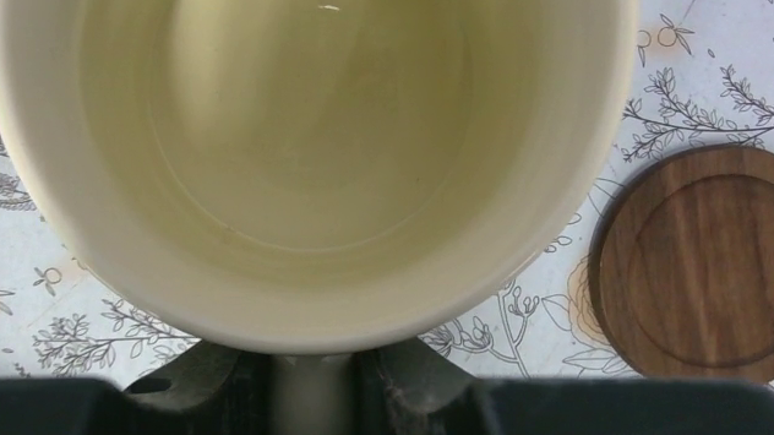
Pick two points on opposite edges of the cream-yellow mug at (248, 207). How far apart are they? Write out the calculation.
True size ≈ 7.9 cm
Endpoints: (38, 207), (576, 207)
Size in pixels = 576 − 38 = 538 px
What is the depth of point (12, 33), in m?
0.073
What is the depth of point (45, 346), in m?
0.190
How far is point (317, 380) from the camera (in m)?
0.099
